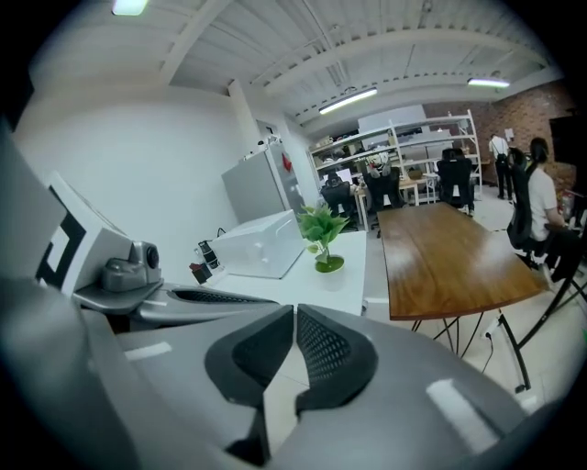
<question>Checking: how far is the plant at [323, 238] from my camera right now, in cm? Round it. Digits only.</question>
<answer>39</answer>
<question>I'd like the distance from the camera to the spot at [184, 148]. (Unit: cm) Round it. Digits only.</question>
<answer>87</answer>
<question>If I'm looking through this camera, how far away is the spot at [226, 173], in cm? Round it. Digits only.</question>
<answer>110</answer>
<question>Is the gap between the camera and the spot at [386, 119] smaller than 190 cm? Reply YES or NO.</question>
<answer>NO</answer>
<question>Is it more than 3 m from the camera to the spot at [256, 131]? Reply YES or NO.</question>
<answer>NO</answer>
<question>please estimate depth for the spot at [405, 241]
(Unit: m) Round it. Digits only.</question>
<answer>0.58</answer>
